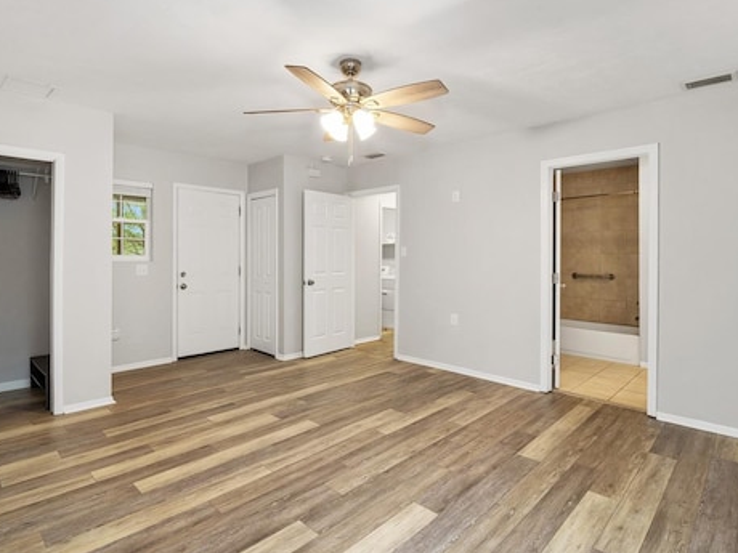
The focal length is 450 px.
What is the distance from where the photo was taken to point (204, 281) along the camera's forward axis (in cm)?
554

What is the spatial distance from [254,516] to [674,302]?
331 centimetres

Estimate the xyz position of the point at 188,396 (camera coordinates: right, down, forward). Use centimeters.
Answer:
(-162, 107, 399)

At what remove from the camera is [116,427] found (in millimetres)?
3280

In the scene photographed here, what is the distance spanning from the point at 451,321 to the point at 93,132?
382 centimetres

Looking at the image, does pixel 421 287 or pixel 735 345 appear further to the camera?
pixel 421 287

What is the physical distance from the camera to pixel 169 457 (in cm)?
280

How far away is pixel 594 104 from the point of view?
3.54 meters

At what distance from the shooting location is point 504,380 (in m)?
4.45

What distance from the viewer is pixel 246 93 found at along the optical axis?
3283mm

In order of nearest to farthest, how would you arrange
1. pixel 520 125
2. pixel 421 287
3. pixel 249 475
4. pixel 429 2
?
pixel 429 2 → pixel 249 475 → pixel 520 125 → pixel 421 287

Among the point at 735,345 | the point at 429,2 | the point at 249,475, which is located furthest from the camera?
the point at 735,345

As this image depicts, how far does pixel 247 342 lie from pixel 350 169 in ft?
8.85

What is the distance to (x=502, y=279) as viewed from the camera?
14.6 ft

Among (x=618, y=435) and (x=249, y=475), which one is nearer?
(x=249, y=475)

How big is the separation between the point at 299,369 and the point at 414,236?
202 cm

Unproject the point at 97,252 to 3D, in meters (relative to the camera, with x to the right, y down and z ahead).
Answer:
(-2.26, -0.20, 3.65)

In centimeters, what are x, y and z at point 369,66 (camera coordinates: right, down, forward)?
(0, -134, 280)

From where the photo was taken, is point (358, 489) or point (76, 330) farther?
point (76, 330)

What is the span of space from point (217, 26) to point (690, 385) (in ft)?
13.2

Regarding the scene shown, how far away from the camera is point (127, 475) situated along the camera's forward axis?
258 cm

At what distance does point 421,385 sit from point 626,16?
130 inches

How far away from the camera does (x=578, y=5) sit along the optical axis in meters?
2.16
